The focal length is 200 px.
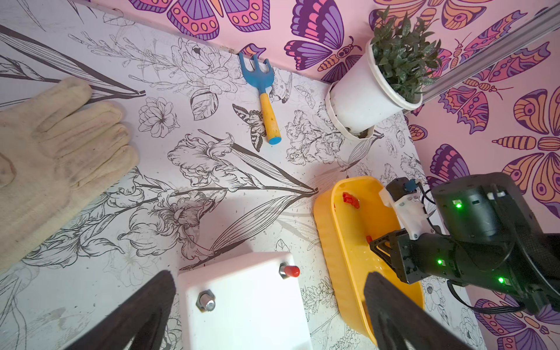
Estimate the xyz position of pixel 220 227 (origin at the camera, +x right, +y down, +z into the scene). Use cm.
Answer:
(-7.5, 7.7, 29.2)

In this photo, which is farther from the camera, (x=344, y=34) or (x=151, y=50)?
(x=344, y=34)

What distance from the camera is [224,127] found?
347mm

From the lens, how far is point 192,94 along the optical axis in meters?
0.340

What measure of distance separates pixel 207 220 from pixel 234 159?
0.106m

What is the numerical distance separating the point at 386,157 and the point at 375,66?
0.894 feet

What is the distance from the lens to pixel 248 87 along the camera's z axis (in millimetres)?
403

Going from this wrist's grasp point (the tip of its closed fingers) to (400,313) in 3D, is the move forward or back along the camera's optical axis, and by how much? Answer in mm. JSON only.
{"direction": "back", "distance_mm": 25}

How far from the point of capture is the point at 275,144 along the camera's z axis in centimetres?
37.8

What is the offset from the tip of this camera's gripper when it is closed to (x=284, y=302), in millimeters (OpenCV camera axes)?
(14, 69, 96)

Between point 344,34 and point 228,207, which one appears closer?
point 228,207

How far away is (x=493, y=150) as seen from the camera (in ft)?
1.782

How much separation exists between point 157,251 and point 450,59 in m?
0.843

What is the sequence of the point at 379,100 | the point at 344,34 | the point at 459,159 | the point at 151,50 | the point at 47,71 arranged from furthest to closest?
the point at 459,159
the point at 344,34
the point at 379,100
the point at 151,50
the point at 47,71

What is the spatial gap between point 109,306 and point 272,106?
380mm

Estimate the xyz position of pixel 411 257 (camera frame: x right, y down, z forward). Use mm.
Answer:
(221, 125, 305)

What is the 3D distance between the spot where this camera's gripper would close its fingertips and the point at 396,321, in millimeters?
52

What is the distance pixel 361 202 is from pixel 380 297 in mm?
385

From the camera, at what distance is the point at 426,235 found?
0.990 feet

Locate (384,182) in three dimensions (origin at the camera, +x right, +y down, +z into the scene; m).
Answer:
(0.302, 0.025, 0.519)

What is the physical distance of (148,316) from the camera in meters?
0.076

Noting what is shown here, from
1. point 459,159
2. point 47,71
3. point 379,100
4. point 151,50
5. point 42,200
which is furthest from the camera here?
point 459,159

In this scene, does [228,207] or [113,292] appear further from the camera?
[228,207]

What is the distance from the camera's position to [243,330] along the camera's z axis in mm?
168

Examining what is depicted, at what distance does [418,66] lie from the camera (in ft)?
1.257

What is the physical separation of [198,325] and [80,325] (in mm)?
147

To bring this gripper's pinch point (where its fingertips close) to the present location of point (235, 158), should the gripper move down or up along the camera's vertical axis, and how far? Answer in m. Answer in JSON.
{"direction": "up", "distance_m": 0.072}
